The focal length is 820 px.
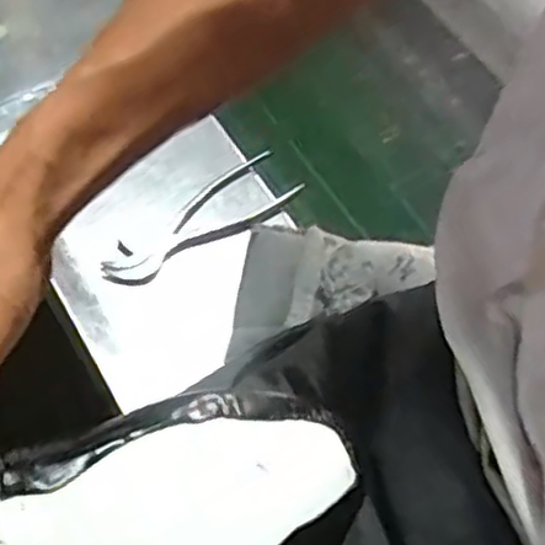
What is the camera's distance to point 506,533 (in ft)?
1.358

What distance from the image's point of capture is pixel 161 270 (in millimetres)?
737

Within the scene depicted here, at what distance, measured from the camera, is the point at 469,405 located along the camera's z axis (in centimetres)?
40.8

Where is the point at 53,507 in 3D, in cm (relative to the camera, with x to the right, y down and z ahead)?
(-9.7, 10.5, 35.4)

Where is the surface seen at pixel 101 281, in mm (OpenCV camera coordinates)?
(-155, 8, 724)

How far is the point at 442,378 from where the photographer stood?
18.98 inches

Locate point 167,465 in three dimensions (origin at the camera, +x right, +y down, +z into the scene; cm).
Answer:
(-5.1, 9.2, 38.8)

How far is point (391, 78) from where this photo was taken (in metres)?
0.880

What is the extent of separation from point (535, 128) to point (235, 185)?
1.360 feet

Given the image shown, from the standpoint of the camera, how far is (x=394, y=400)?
0.480m

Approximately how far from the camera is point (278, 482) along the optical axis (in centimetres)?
41.0

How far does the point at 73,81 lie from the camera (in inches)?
13.96

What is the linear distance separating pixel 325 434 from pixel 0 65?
57.6 centimetres

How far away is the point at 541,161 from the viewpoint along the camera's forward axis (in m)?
0.372
